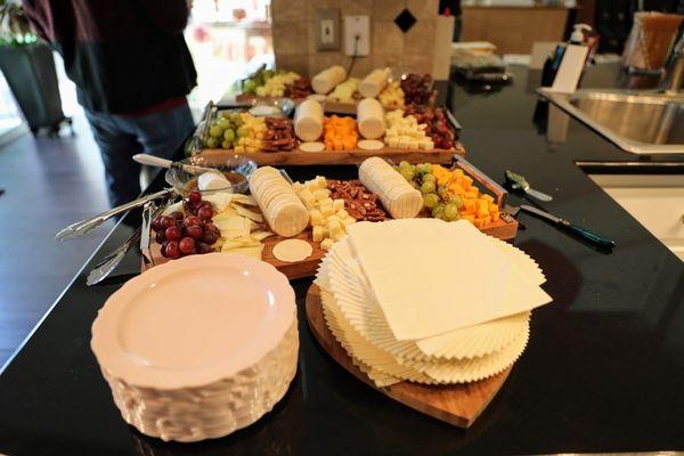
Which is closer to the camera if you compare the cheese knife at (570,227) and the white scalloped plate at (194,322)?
the white scalloped plate
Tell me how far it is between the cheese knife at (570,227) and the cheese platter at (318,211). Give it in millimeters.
350 millimeters
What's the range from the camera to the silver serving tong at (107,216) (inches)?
30.5 inches
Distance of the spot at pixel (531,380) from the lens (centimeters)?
61.1 centimeters
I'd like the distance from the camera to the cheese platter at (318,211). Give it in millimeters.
801 millimeters
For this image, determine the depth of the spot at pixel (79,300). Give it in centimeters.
70.4 centimeters
